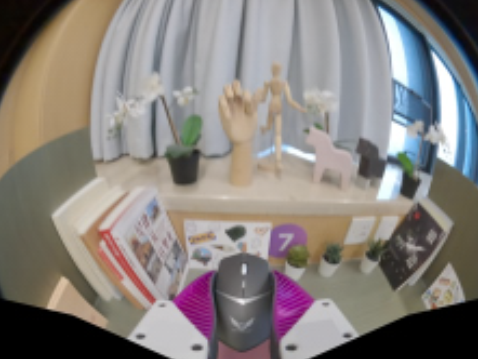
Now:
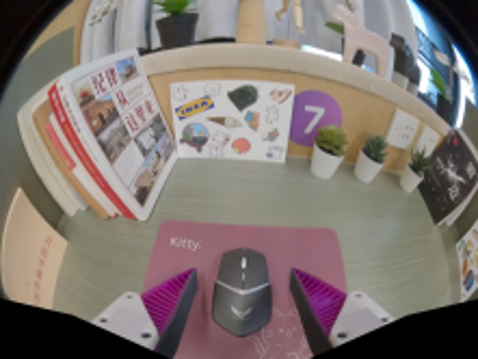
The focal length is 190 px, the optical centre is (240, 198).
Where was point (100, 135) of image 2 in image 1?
[147, 267]
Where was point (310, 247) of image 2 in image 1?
hidden
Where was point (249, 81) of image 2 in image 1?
[240, 222]
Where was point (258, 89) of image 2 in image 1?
[246, 227]
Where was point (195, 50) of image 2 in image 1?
[202, 199]
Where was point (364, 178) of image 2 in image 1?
[326, 274]
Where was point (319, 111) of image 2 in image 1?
[289, 236]
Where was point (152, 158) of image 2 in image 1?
[175, 274]
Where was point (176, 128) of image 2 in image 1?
[188, 249]
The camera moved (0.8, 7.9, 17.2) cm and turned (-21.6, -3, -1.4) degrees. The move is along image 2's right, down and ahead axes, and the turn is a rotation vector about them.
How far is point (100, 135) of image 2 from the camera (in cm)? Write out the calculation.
In image 1: (147, 267)
Lens distortion: too large to triangulate
Depth by eye ~ 17.3 cm
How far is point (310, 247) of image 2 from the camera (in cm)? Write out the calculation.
In image 1: hidden, so can't triangulate
Depth by eye ~ 24.4 cm
